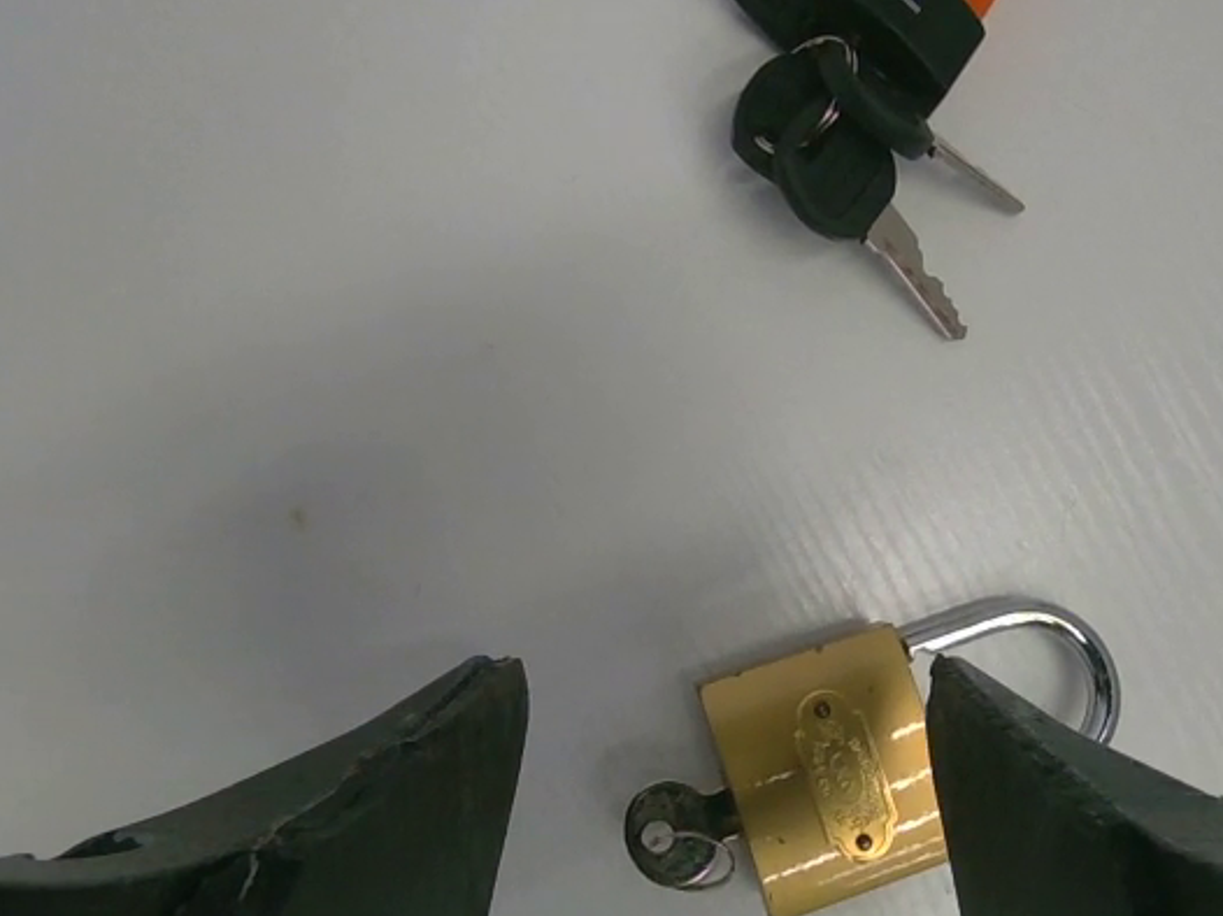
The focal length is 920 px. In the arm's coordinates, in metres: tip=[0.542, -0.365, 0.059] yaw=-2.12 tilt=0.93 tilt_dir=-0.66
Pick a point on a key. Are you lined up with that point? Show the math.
Key: at (868, 101)
Spot straight below the gripper: (701, 663)
Error right in the image ≈ 0.026 m
Error up in the image ≈ 0.099 m
Image right, in the arm's axes = (cos(yaw), sin(yaw)) = (cos(-2.12), sin(-2.12)) = (-0.522, -0.853)
Image up, in the arm's axes = (-sin(yaw), cos(yaw)) = (0.853, -0.522)
Move = error right · image right + error up · image up = 0.026 · (-0.522, -0.853) + 0.099 · (0.853, -0.522) = (0.071, -0.074) m
Target = tip + move = (0.542, -0.365) + (0.071, -0.074) = (0.613, -0.439) m
Length of the move = √(0.071² + (-0.074)²) = 0.103 m
Lined up (within 0.02 m)? 0.103 ≥ 0.02, so no
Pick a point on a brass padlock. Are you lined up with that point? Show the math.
Brass padlock: at (817, 728)
Spot straight below the gripper: (701, 663)
Error right in the image ≈ 0.020 m
Error up in the image ≈ -0.011 m
Image right, in the arm's axes = (cos(yaw), sin(yaw)) = (cos(-2.12), sin(-2.12)) = (-0.522, -0.853)
Image up, in the arm's axes = (-sin(yaw), cos(yaw)) = (0.853, -0.522)
Move = error right · image right + error up · image up = 0.020 · (-0.522, -0.853) + (-0.011) · (0.853, -0.522) = (-0.020, -0.011) m
Target = tip + move = (0.542, -0.365) + (-0.020, -0.011) = (0.522, -0.376) m
Length of the move = √((-0.020)² + (-0.011)²) = 0.023 m
Lined up (within 0.02 m)? 0.023 ≥ 0.02, so no
